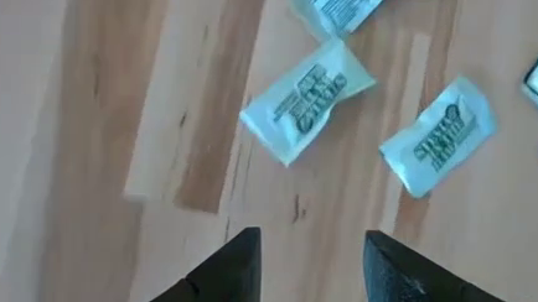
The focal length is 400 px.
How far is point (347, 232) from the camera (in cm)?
19.8
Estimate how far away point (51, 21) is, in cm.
18.0
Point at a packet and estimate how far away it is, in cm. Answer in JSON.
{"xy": [285, 115], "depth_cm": 19.2}
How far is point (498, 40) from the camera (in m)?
0.210
